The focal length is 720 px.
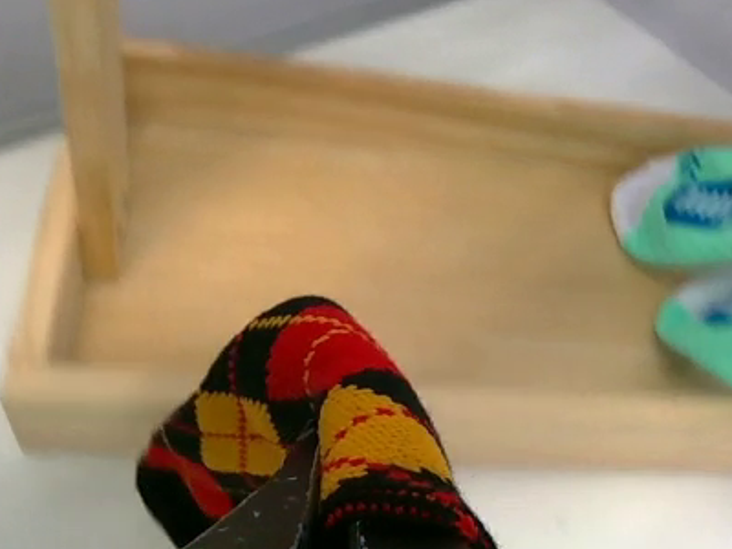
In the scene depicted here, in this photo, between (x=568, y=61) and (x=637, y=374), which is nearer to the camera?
(x=637, y=374)

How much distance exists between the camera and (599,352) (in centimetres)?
40.7

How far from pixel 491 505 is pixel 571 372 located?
96mm

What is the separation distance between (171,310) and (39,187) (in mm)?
115

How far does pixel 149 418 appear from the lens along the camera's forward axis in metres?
0.290

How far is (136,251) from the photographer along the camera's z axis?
382 mm

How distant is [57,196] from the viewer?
0.331 meters

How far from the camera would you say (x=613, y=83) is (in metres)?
0.599

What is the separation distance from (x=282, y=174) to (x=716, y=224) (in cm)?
25.9

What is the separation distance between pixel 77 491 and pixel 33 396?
5.4 centimetres

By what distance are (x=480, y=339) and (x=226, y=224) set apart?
0.513 ft

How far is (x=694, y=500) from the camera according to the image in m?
0.364

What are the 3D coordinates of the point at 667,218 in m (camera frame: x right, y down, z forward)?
(0.186, -0.034, 0.449)

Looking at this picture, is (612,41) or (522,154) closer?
(522,154)

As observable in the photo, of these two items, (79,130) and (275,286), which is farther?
(275,286)

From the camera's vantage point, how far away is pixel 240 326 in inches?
14.46

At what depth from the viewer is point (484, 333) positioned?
398 millimetres

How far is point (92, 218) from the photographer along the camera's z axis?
33.1 cm

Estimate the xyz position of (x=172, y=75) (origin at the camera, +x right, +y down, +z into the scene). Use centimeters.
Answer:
(-11.2, -11.4, 42.4)

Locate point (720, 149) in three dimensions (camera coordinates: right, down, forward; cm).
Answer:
(22.2, -7.8, 45.9)

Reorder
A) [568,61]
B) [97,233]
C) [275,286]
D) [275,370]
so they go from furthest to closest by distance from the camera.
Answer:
[568,61] → [275,286] → [97,233] → [275,370]

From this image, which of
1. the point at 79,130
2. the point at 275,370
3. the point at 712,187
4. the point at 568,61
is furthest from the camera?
the point at 568,61

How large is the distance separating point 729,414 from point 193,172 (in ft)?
1.036
